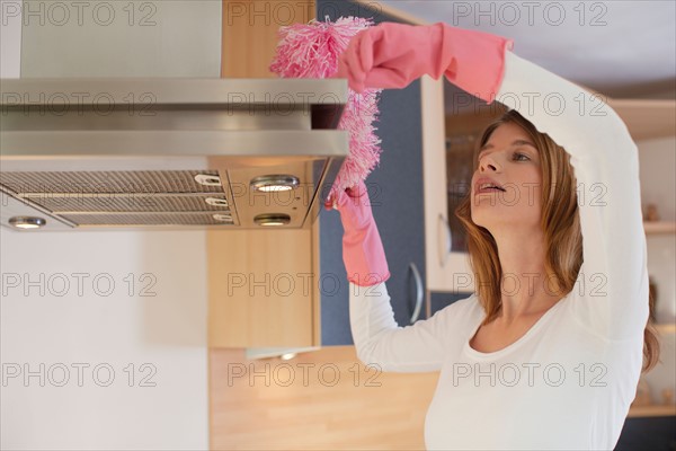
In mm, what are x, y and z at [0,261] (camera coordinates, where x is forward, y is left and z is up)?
(1790, 739, -78)

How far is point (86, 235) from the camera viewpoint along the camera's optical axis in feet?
6.20

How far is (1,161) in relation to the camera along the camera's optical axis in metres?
0.83

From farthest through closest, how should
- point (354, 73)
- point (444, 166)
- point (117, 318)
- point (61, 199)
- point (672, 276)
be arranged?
point (672, 276) → point (444, 166) → point (117, 318) → point (61, 199) → point (354, 73)

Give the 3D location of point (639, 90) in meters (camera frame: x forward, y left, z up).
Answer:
(3.30, -1.22, 0.54)

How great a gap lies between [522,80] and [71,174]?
0.52 metres

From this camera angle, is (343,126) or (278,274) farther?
(278,274)

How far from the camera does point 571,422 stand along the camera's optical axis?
3.87 ft

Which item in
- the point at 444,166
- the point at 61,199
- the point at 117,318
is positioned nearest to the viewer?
the point at 61,199

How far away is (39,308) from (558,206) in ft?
3.83

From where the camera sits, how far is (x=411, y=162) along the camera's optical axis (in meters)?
2.26

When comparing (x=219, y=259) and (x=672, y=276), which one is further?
(x=672, y=276)

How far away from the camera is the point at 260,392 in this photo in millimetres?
2166

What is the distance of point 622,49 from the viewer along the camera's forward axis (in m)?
2.73

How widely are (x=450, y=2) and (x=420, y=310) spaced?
2.77 ft

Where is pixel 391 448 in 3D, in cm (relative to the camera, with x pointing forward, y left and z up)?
(254, -17, -69)

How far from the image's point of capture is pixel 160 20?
3.32 feet

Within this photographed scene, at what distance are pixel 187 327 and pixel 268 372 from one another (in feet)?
1.03

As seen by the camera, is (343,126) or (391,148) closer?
(343,126)

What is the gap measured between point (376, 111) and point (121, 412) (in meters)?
1.14

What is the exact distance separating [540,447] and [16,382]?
1.16 metres

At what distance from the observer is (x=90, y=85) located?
0.83 metres

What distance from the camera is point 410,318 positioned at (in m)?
2.17
